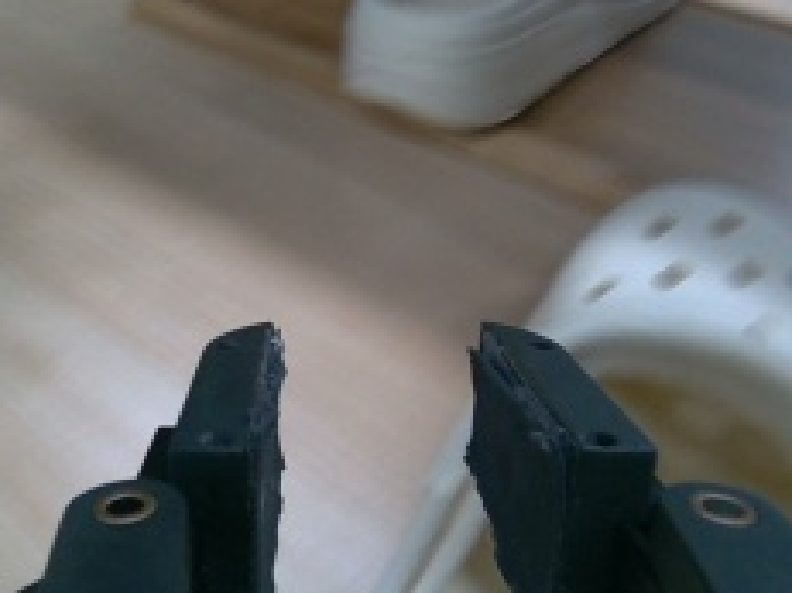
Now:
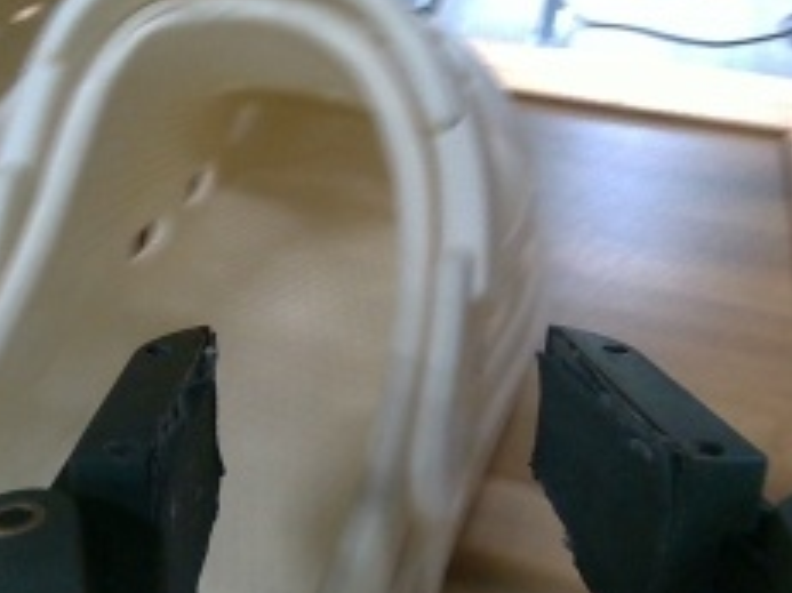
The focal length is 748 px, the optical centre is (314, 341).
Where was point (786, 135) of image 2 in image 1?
out of view
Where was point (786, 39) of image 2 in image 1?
out of view
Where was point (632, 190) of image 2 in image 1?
out of view
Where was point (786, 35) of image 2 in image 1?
out of view
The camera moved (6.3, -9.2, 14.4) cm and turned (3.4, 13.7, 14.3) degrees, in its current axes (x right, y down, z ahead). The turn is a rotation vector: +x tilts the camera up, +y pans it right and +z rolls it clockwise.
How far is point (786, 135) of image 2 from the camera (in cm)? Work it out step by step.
Match in image 1: out of view, so can't triangulate
Depth by eye ≈ 27.7 cm
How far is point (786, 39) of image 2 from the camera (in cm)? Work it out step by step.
Match in image 1: out of view, so can't triangulate
Depth by eye ≈ 157.7 cm
